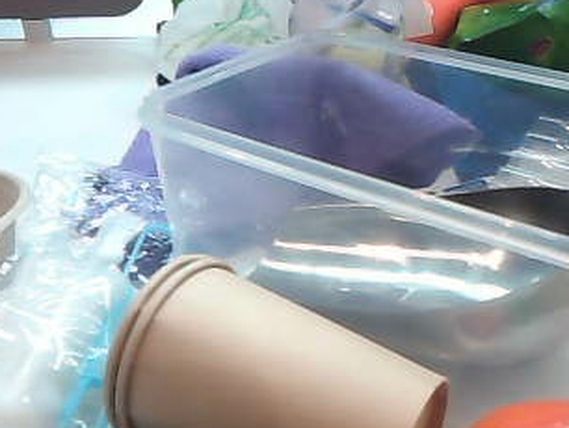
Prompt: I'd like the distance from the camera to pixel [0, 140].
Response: About 58.5 cm

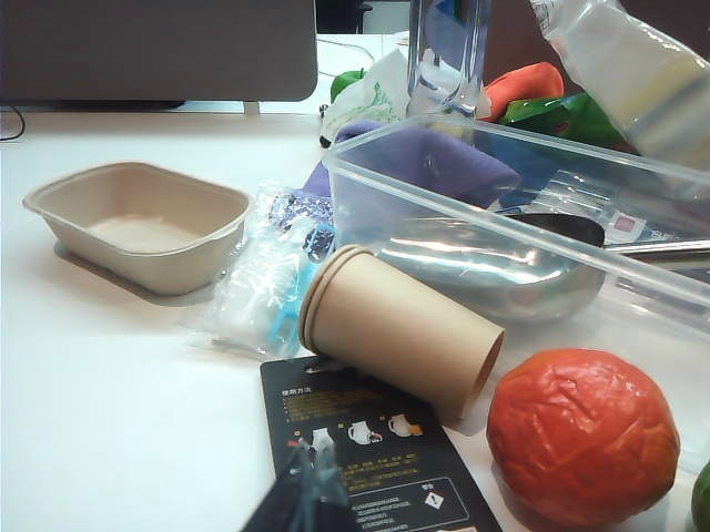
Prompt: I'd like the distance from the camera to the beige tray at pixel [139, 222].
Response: About 46.6 cm

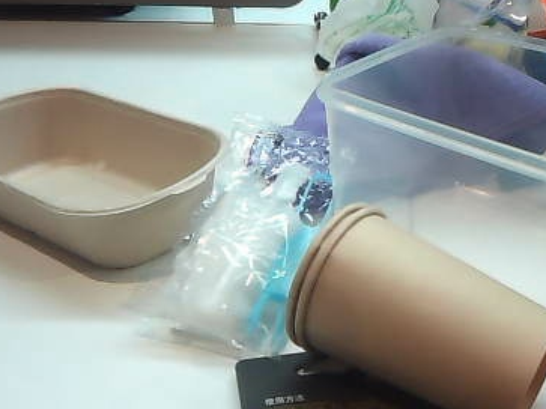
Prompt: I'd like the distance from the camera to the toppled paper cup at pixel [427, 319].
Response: About 25.9 cm

